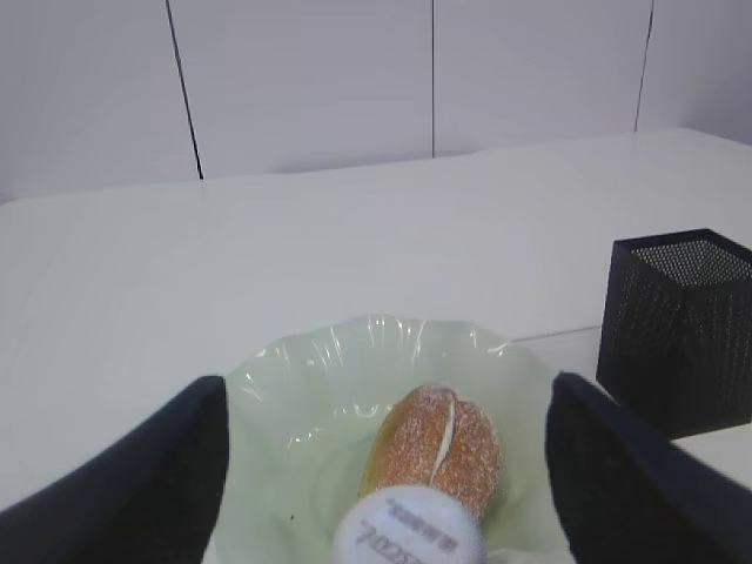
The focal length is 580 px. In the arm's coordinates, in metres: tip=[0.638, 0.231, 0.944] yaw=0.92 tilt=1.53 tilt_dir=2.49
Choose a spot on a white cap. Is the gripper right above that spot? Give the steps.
White cap: at (403, 523)
Spot straight below the gripper: (388, 487)
Error right in the image ≈ 0.003 m
Error up in the image ≈ -0.009 m
Image right, in the arm's axes = (cos(yaw), sin(yaw)) = (cos(0.92), sin(0.92)) = (0.606, 0.796)
Image up, in the arm's axes = (-sin(yaw), cos(yaw)) = (-0.796, 0.606)
Move = error right × image right + error up × image up = 0.003 × (0.606, 0.796) + (-0.009) × (-0.796, 0.606) = (0.009, -0.003) m
New position = tip + move = (0.638, 0.231) + (0.009, -0.003) = (0.647, 0.228) m
Length of the move = √(0.009² + (-0.003)²) = 0.009 m
Lined up (within 0.02 m)? 0.009 < 0.02, so yes
